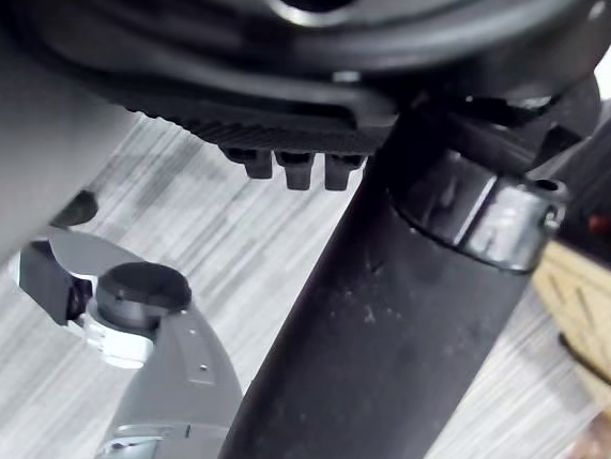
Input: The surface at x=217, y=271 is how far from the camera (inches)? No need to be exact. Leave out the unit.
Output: 32
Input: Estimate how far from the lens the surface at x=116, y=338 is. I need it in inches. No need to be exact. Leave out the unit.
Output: 13
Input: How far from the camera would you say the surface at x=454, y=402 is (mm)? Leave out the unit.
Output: 57
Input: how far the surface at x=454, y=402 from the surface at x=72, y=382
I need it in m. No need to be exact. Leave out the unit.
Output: 1.04
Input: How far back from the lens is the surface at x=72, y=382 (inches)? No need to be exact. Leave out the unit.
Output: 33
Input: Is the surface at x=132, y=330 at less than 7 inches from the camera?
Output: No
